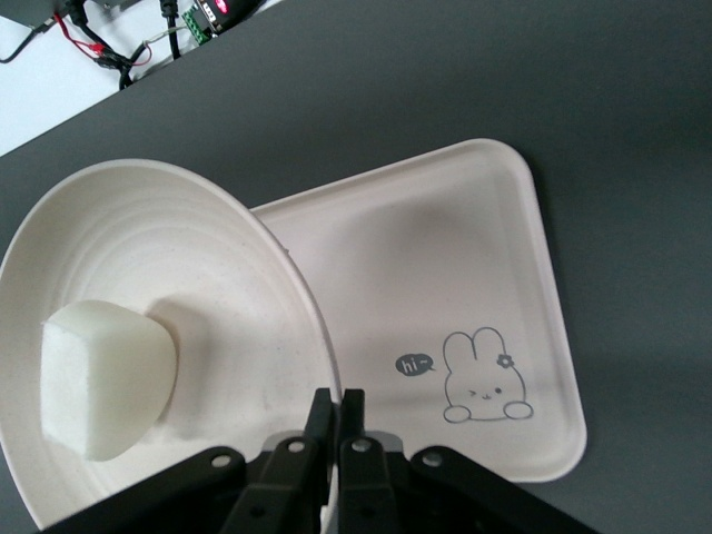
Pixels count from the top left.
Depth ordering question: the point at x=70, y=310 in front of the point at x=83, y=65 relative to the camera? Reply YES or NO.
YES
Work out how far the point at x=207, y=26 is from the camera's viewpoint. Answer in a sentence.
In this image, the depth of the point at x=207, y=26 is roughly 375 mm.
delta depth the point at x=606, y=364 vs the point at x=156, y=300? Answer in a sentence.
With the point at x=156, y=300 set to zero depth, the point at x=606, y=364 sits at 49 mm.
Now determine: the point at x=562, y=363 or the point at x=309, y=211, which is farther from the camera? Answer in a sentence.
Between the point at x=562, y=363 and the point at x=309, y=211, the more distant from the lens is the point at x=309, y=211.
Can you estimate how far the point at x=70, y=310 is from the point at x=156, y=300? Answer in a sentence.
A straight line from the point at x=156, y=300 to the point at x=70, y=310 would be 36 mm long.
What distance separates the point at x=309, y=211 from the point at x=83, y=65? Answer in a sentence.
Between the point at x=309, y=211 and the point at x=83, y=65, the distance is 325 mm.
